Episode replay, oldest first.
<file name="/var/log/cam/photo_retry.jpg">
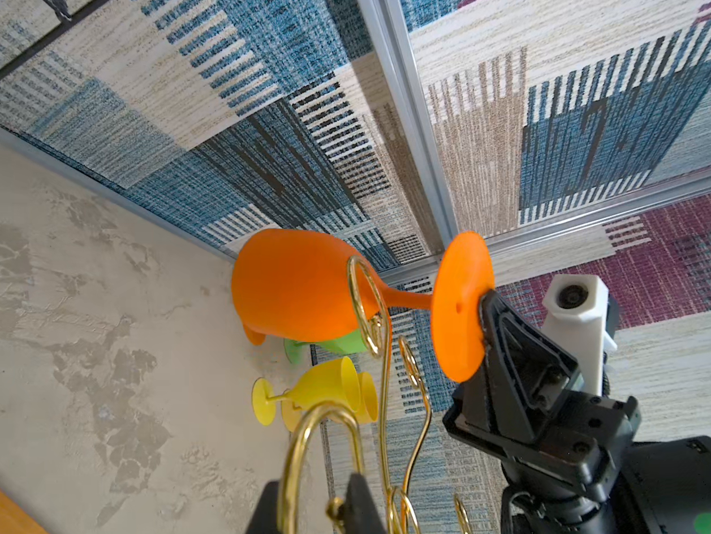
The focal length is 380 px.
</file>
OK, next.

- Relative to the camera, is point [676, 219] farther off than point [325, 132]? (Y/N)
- Y
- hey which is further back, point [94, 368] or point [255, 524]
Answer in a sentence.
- Measured from the camera, the farther of point [94, 368] and point [255, 524] is point [94, 368].
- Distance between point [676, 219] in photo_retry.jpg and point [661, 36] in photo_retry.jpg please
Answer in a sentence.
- Point [661, 36] in photo_retry.jpg lies at a distance from point [676, 219] in photo_retry.jpg of about 45.6 cm.
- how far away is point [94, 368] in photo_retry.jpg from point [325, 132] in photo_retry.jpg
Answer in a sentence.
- The vector from point [325, 132] in photo_retry.jpg to point [94, 368] in photo_retry.jpg has a length of 37.5 cm.
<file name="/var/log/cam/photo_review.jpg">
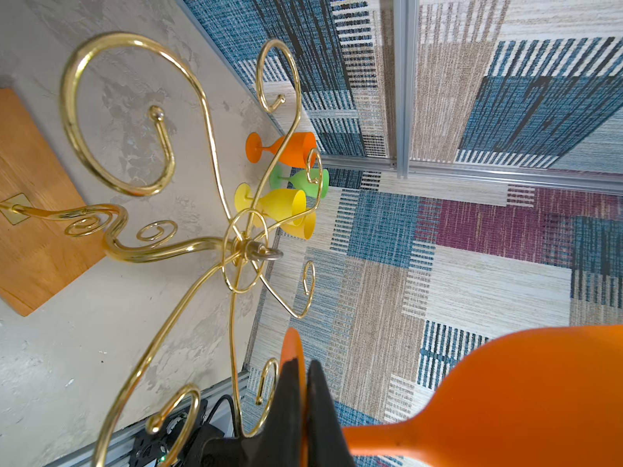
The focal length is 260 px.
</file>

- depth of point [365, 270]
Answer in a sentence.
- The z-distance from the camera to point [365, 270] is 83.6 cm.
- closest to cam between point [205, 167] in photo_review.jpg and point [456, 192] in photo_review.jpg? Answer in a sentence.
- Out of point [205, 167] in photo_review.jpg and point [456, 192] in photo_review.jpg, closest to the camera is point [205, 167] in photo_review.jpg.
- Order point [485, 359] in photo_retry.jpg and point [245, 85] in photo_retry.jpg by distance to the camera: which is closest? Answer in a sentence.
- Weighing point [485, 359] in photo_retry.jpg against point [245, 85] in photo_retry.jpg for camera distance, the nearer is point [485, 359] in photo_retry.jpg.
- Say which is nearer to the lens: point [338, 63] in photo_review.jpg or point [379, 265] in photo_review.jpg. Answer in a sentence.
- The nearer to the camera, of point [338, 63] in photo_review.jpg and point [379, 265] in photo_review.jpg, is point [338, 63] in photo_review.jpg.
